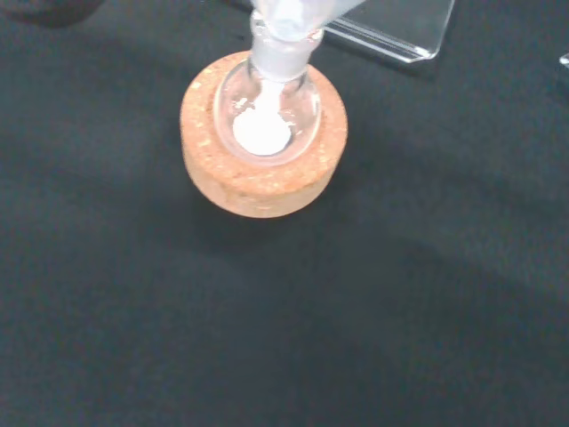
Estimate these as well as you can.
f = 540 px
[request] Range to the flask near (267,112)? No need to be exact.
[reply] ~25 cm
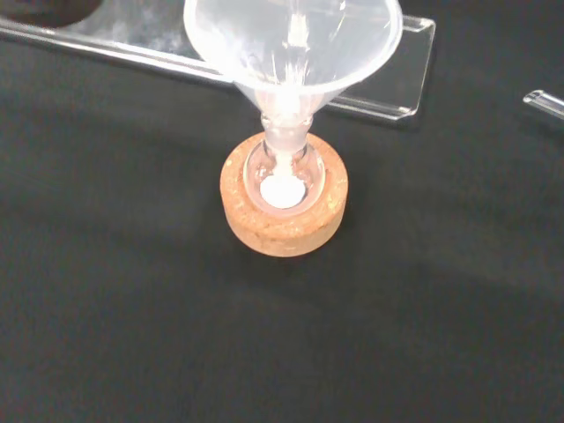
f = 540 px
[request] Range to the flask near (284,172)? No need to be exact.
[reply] ~32 cm
